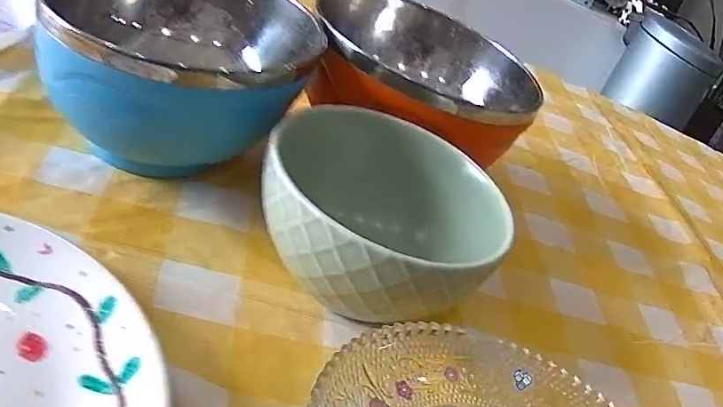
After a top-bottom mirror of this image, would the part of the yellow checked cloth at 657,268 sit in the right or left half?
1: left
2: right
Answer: 2
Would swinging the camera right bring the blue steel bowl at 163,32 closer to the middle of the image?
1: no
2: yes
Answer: 1
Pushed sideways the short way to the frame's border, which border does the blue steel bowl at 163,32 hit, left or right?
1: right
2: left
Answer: 2
